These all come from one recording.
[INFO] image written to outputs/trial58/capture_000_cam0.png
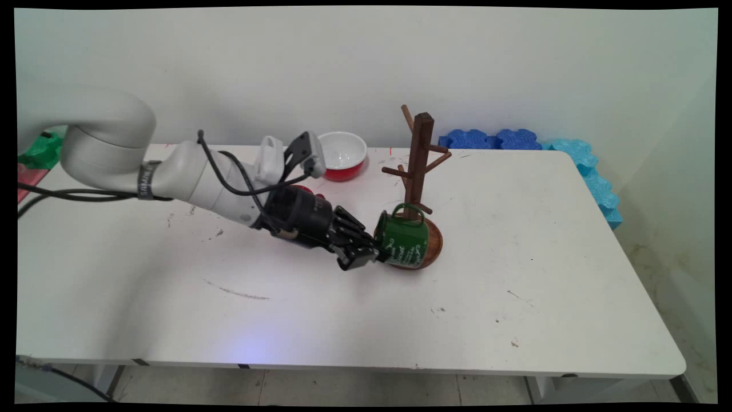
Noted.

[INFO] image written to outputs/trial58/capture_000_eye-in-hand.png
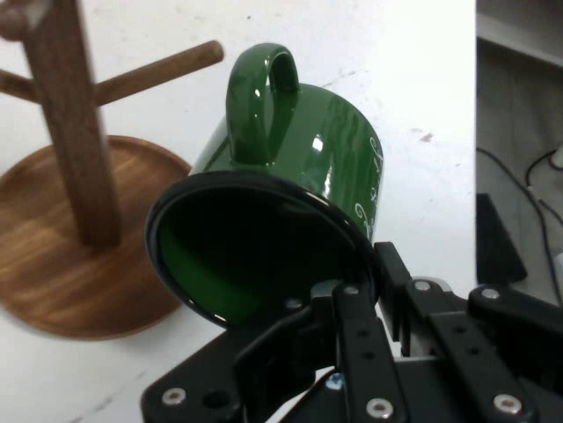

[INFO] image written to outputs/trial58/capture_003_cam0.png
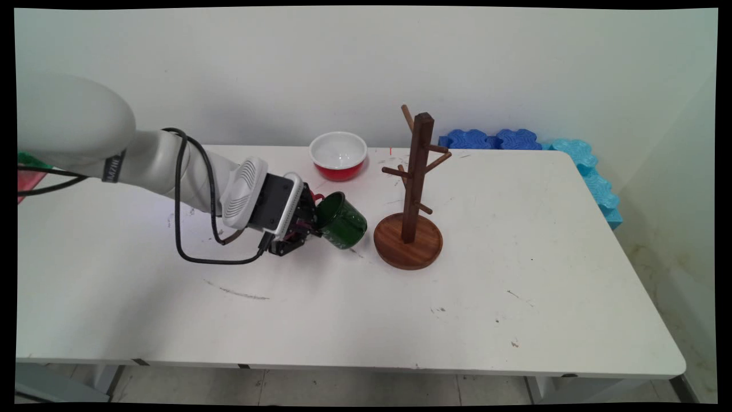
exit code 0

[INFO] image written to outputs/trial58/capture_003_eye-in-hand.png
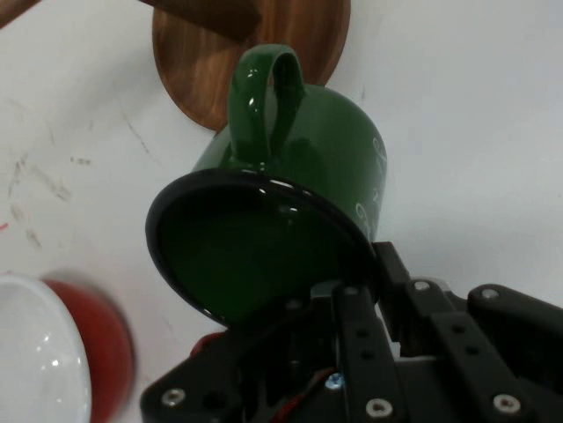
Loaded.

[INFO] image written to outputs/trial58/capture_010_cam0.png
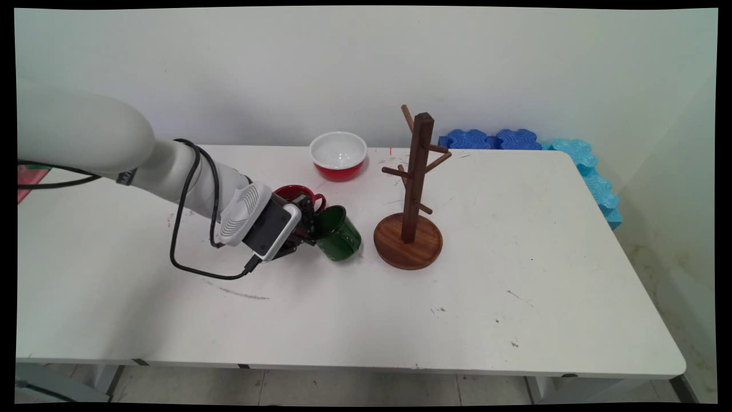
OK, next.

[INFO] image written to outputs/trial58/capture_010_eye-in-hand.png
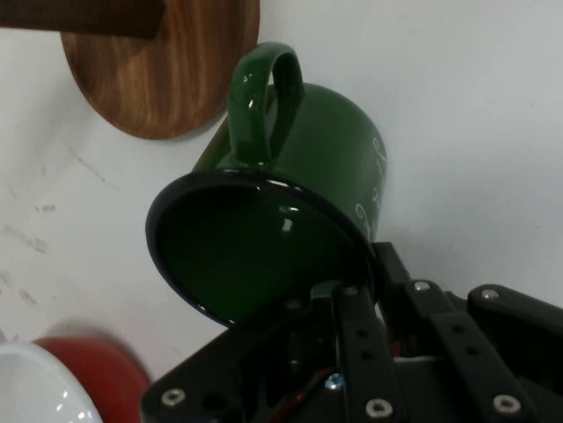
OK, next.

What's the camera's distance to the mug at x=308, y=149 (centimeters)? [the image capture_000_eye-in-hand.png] approximately 17.9 cm
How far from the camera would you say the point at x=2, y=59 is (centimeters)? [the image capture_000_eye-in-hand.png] approximately 41.6 cm
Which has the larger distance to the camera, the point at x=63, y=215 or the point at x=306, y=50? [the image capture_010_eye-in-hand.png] the point at x=63, y=215
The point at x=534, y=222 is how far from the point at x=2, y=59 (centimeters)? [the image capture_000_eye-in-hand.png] approximately 108.6 cm
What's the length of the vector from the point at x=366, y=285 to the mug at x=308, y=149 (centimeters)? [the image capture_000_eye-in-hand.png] approximately 5.1 cm
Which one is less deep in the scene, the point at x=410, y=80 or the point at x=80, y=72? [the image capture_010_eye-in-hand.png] the point at x=410, y=80
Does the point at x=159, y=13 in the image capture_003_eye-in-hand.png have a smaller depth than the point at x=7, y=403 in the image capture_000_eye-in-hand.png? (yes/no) no
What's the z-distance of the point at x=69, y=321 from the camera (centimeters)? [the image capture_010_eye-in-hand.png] approximately 43.3 cm
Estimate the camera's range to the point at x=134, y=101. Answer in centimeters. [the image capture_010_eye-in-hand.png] approximately 33.0 cm
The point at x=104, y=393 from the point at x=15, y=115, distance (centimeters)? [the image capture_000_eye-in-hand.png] approximately 21.4 cm
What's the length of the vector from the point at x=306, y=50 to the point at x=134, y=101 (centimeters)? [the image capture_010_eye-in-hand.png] approximately 11.7 cm
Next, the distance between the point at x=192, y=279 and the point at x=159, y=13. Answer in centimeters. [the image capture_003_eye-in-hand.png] approximately 22.9 cm
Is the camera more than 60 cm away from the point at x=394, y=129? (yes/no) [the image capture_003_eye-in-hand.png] no
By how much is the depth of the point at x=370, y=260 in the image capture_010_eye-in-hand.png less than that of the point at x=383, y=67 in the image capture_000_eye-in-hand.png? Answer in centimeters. 31.9 cm
